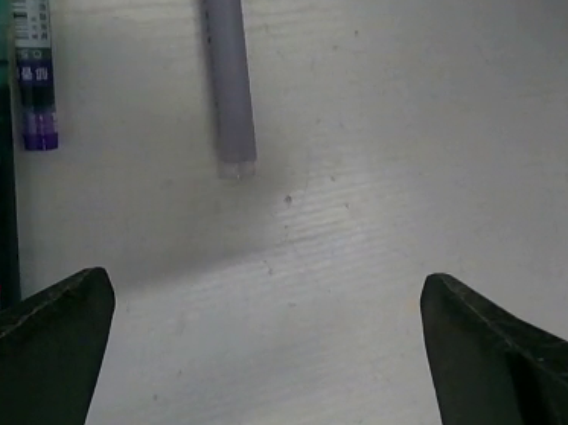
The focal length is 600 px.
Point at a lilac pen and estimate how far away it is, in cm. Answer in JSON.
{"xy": [230, 90], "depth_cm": 18.0}
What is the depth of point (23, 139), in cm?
17.2
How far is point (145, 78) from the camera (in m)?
0.179
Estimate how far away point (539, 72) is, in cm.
21.8
